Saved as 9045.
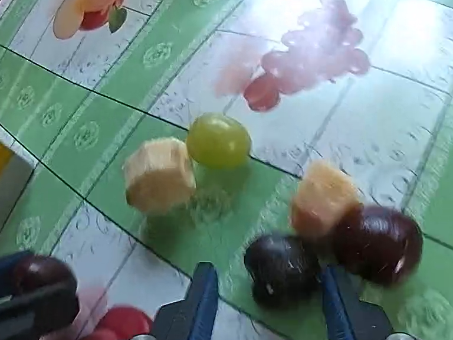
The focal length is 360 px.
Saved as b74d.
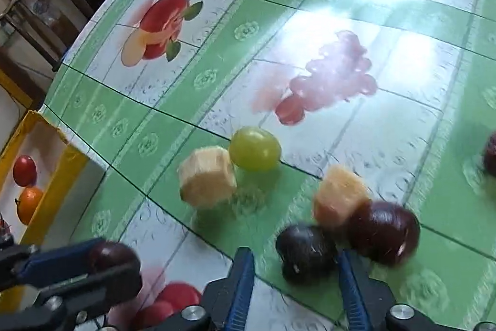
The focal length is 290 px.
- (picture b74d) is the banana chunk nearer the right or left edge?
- Right
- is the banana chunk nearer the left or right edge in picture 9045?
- Right
